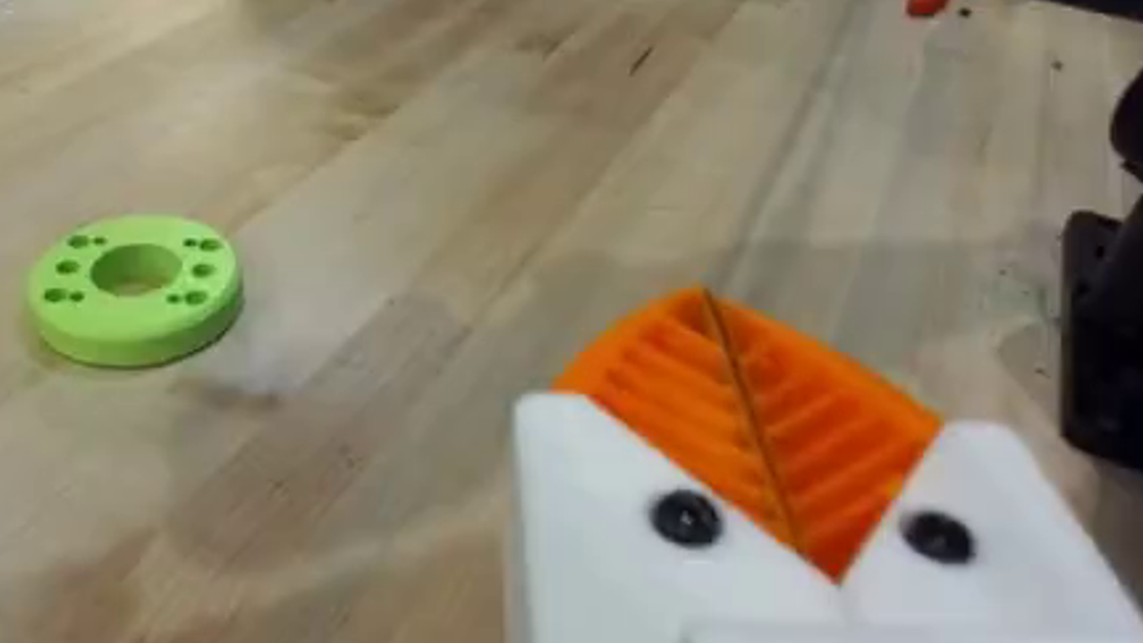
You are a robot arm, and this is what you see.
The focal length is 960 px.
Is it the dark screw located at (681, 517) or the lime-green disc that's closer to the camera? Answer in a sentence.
The dark screw is closer to the camera.
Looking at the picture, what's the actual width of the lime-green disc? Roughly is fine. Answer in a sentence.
It measures about 9 cm.
